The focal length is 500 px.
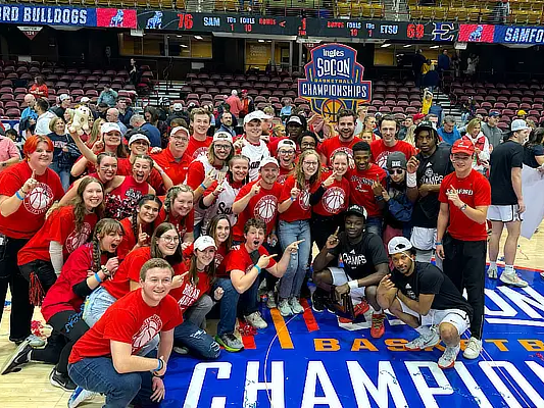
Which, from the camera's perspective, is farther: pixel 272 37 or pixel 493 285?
pixel 272 37

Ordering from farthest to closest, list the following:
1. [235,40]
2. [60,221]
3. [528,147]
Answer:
[235,40] → [528,147] → [60,221]

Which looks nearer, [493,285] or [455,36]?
[493,285]

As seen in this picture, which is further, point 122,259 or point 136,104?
point 136,104

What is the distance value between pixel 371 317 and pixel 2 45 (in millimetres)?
18436

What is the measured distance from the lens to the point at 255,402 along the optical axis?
10.5ft

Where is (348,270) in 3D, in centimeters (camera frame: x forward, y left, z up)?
(429, -66, -58)

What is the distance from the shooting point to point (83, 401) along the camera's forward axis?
3109 mm

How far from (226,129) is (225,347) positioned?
352 cm

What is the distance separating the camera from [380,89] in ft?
53.8

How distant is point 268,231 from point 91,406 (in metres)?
1.96

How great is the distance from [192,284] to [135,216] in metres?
0.64

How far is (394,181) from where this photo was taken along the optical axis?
4.35 metres

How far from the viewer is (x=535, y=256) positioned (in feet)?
21.0

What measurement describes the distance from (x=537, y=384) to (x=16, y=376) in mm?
3626

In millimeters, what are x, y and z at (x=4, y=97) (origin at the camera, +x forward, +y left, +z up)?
(13184, 7203, 2873)

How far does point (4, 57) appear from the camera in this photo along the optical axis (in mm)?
17851

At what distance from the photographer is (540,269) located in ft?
19.3

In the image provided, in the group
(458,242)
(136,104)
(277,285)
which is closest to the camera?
(458,242)

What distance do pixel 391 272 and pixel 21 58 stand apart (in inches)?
710

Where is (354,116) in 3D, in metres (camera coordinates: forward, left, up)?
(5.06, -0.84, 0.89)

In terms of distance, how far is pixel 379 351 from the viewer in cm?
392

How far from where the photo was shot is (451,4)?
56.4ft
